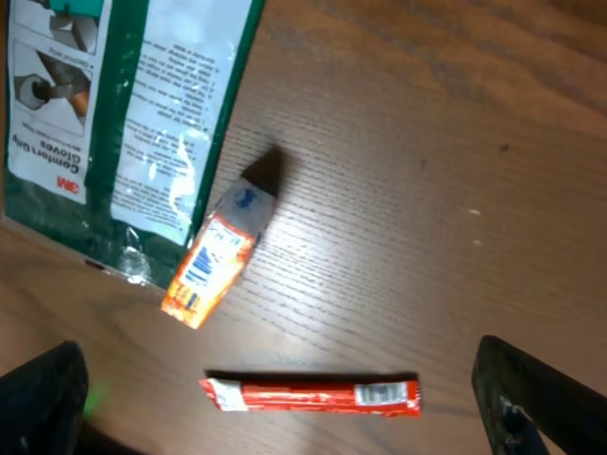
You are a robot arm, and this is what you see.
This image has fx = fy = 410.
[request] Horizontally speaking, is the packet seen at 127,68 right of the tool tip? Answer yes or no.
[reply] No
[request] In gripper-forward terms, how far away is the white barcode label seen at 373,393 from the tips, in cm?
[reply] 12.9cm
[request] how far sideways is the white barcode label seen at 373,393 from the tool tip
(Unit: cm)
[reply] Right by 6.6cm
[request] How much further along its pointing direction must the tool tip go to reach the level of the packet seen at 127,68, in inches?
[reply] 6.3in
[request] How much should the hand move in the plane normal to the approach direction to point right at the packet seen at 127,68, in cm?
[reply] Left by 7.9cm; up by 5.7cm
